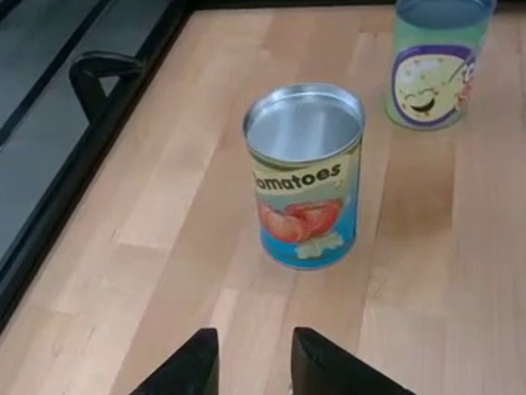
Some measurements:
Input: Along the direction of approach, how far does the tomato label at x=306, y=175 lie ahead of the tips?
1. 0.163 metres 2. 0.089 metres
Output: 1.
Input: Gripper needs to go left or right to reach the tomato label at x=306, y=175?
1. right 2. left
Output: 1.
